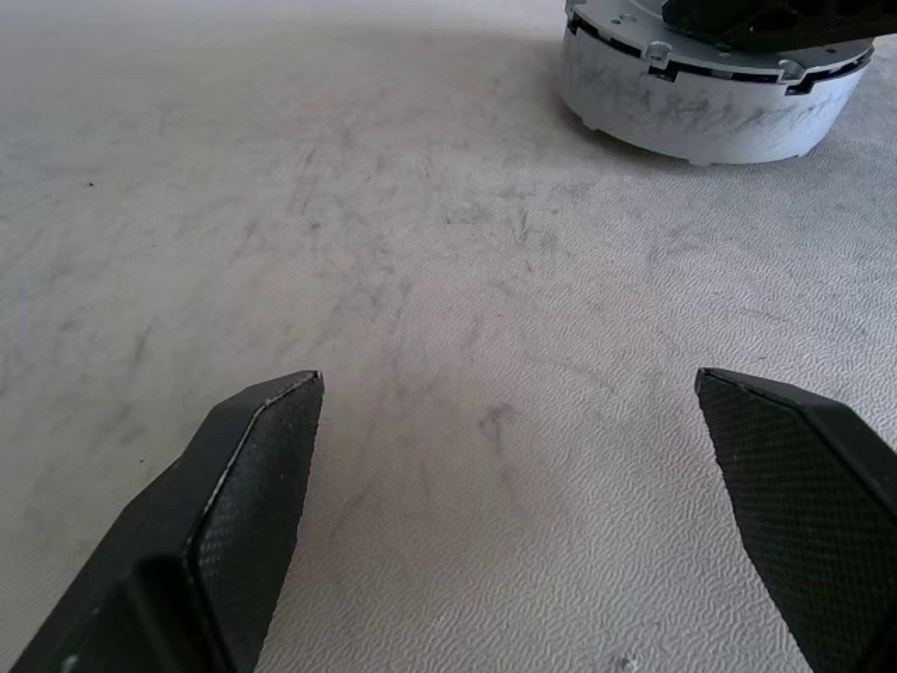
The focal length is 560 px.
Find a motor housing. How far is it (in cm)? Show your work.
Location: (702, 121)
Opposite edges: (563, 60), (839, 113)
Size in the image = √((839 - 563)² + (113 - 60)²) = 281 px
Actual size ≈ 8.3 cm
Distance = focal length × actual size / size in the image = 560 × 8.3 / 281 = 16.5 cm
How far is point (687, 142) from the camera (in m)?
0.16
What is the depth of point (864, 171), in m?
0.17
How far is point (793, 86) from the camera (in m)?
0.15
